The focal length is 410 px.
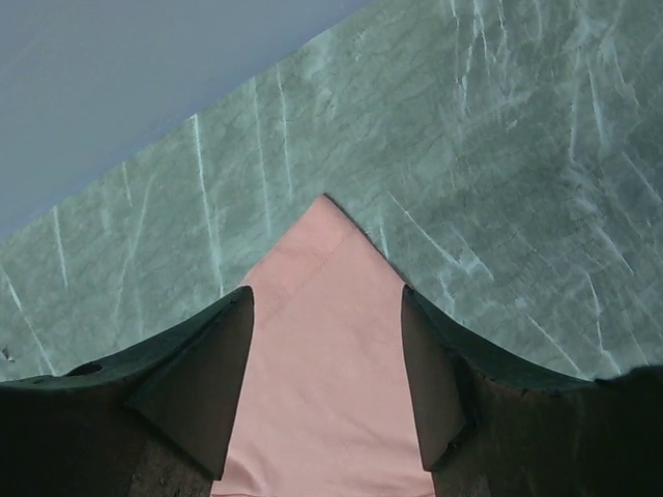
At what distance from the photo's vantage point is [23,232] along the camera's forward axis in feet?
1.07

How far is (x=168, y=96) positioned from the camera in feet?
0.76

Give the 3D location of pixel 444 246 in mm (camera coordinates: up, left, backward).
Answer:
(0, -53, -207)

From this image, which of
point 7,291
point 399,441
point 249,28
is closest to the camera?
point 249,28

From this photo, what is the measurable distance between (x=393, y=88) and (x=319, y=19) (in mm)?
53

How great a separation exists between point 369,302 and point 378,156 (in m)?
0.08

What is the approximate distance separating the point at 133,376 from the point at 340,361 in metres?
0.18

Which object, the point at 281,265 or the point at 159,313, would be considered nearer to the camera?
the point at 281,265

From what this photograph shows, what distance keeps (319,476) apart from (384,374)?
3.38 inches

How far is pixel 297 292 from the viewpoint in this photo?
24.1 centimetres

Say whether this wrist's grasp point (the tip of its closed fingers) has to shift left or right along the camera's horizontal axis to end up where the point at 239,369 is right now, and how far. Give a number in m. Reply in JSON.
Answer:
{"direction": "left", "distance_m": 0.026}

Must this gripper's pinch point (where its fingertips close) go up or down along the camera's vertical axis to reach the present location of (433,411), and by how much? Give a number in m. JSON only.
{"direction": "down", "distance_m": 0.020}

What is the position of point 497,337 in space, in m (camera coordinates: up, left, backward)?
(-0.046, -0.079, -0.204)

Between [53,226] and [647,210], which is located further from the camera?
[53,226]

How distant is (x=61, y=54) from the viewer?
202 millimetres

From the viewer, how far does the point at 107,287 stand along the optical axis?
0.30 m

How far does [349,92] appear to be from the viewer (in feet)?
0.70

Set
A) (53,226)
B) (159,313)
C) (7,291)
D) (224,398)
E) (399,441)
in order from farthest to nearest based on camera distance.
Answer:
(7,291) > (53,226) > (159,313) > (399,441) > (224,398)

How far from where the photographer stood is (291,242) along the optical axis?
238 mm

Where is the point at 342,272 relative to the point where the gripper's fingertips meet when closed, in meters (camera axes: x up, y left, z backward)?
(0.004, -0.007, -0.080)

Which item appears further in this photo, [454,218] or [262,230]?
[262,230]

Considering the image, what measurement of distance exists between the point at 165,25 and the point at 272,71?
0.06m

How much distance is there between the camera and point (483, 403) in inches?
2.42

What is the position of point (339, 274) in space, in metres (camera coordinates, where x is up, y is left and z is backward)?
(-0.016, 0.000, -0.230)

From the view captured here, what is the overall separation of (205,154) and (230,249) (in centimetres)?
6.1

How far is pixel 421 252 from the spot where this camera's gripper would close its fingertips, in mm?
80

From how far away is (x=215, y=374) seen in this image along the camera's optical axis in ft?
0.35
